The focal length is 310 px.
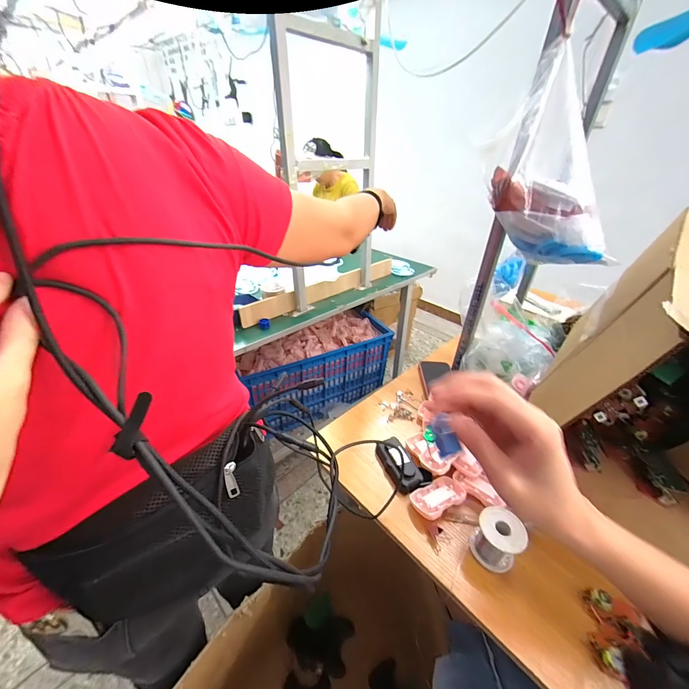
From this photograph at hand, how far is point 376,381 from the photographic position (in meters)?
1.775

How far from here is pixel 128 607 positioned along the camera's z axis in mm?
350

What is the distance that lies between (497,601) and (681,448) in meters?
0.418

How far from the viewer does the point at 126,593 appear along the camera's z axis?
338mm

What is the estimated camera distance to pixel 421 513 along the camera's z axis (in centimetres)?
50.3

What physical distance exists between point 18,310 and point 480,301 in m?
0.731

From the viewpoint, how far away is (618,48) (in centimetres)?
62.4

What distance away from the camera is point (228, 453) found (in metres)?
0.354

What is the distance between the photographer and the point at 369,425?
0.690m

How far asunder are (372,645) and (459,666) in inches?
22.90

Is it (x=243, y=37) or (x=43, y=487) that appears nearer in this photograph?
(x=43, y=487)

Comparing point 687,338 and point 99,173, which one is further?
point 687,338

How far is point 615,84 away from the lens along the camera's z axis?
1334 mm

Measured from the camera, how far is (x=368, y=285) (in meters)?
1.282

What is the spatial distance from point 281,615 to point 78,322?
1094 millimetres

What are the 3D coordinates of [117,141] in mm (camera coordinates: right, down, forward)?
(-159, -142, 218)

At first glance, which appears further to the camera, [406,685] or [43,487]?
[406,685]

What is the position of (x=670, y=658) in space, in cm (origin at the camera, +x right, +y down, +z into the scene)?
(23.9, 23.1, 22.9)

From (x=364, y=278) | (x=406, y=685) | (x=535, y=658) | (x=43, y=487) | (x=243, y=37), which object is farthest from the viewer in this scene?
(x=243, y=37)

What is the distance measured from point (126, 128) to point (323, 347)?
133.1 cm

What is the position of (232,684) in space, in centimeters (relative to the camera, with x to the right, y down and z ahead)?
(-29.4, 89.2, 81.8)

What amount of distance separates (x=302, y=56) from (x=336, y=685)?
2.562m

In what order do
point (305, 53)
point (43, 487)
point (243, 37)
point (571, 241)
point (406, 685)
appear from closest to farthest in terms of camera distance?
point (43, 487) → point (571, 241) → point (406, 685) → point (305, 53) → point (243, 37)
